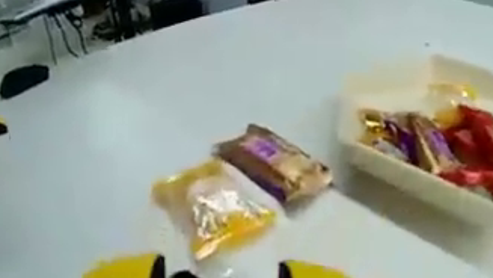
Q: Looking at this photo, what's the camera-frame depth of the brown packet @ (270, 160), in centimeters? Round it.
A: 20 cm
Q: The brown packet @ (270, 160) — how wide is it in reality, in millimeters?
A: 36 mm
